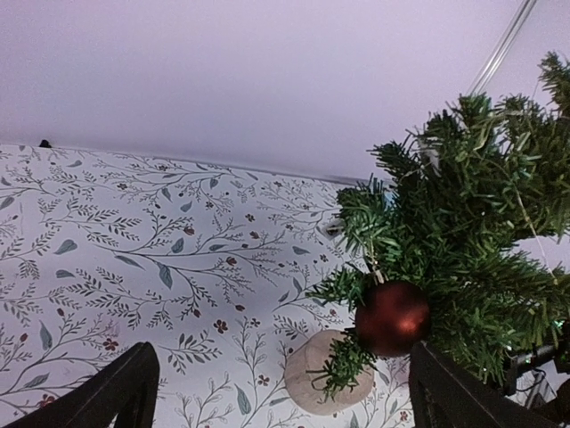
<question>A caption banner slides in from one edge of the photo. From which edge, top or bottom, must it come to cover the tree before the dark red ball?
(A) top (B) bottom</question>
<answer>(A) top</answer>
<question>Someone told to hand over the right one of the tree and the stump, as seen in this photo, gives the tree. Was that wrong?
(A) yes (B) no</question>
<answer>(B) no</answer>
<question>If a marble started at the tree and rolled straight toward the right edge of the photo, would it cross the photo's centre line?
(A) no (B) yes</question>
<answer>(A) no</answer>
<question>In standard image pixel coordinates, would the check x(the dark red ball) < x(the stump) pass?
(A) yes (B) no</question>
<answer>(B) no</answer>
<question>If a depth image from this camera shows near things brighter, would the stump appear brighter than the tree?
(A) no (B) yes</question>
<answer>(A) no</answer>
<question>If the dark red ball and the stump were towed in a line straight toward the camera, would the dark red ball be in front?
(A) yes (B) no</question>
<answer>(A) yes</answer>
